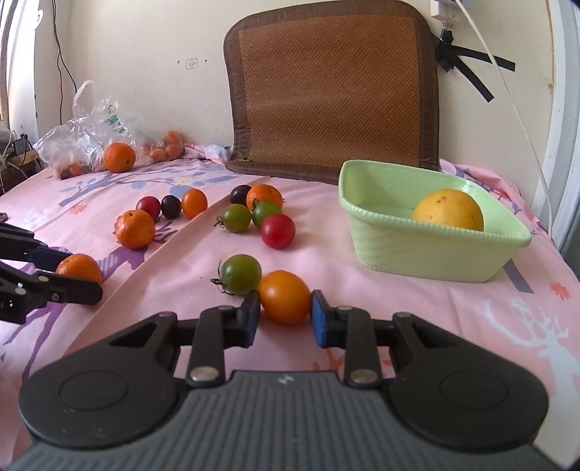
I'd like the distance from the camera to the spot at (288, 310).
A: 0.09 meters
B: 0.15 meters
B
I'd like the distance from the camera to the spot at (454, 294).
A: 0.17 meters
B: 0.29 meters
A
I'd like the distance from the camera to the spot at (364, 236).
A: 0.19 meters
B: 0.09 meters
A
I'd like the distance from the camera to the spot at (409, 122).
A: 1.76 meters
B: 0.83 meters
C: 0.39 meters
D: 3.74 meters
C
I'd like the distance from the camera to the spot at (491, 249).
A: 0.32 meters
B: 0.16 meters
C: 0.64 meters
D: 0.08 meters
B
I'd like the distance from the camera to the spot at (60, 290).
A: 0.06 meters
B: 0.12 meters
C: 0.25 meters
B
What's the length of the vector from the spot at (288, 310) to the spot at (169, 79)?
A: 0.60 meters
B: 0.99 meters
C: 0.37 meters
A
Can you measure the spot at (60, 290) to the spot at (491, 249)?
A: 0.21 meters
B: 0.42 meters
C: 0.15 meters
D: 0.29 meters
D
